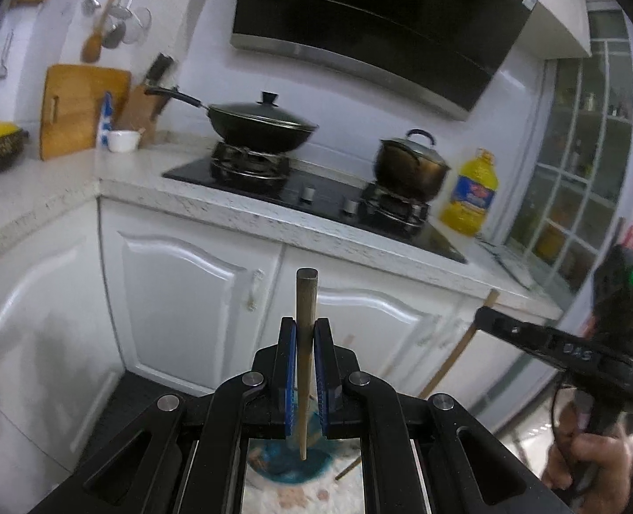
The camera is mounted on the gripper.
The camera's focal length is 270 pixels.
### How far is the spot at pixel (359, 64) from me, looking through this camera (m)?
Roughly 0.738 metres from the viewpoint.

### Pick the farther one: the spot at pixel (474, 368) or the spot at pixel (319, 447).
That would be the spot at pixel (474, 368).

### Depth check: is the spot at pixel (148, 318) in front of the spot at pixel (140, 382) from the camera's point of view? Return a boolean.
true

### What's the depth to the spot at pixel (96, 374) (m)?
Roughly 0.550 metres.

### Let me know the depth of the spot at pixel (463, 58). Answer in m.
About 0.627 metres from the camera.

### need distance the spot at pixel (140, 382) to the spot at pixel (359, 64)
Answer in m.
That's roughly 1.340 metres.

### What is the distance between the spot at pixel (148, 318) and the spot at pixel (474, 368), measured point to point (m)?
1.001 metres

